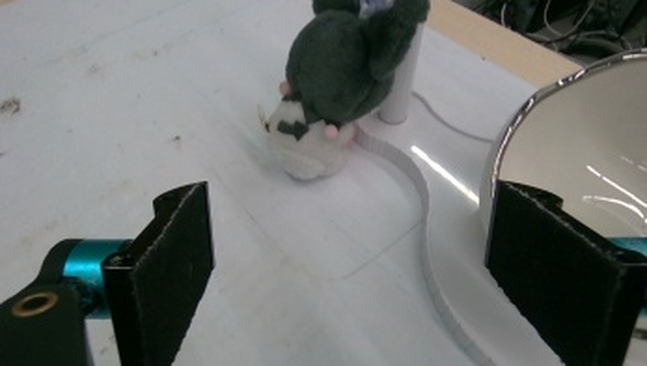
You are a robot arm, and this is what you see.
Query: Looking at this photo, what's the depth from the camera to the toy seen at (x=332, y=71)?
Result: 8.4 inches.
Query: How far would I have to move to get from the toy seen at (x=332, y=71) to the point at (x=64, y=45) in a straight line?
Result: 12.1 inches.
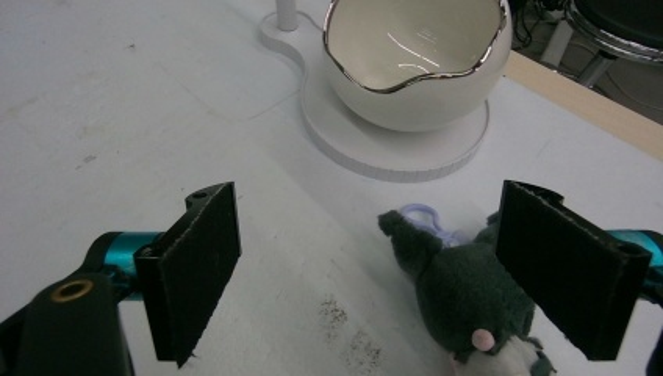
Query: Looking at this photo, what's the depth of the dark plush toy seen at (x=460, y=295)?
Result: 6.8 inches.
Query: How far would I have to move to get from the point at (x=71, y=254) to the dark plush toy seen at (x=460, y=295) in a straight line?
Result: 9.6 inches.
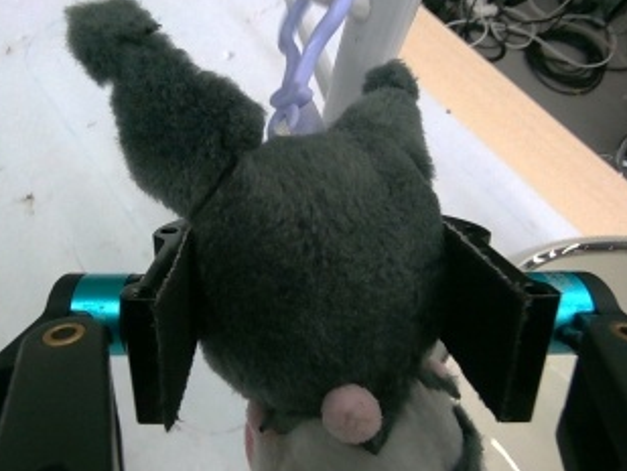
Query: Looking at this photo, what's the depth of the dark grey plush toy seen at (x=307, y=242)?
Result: 2.8 inches.
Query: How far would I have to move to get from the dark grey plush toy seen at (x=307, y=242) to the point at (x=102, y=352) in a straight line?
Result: 1.4 inches.
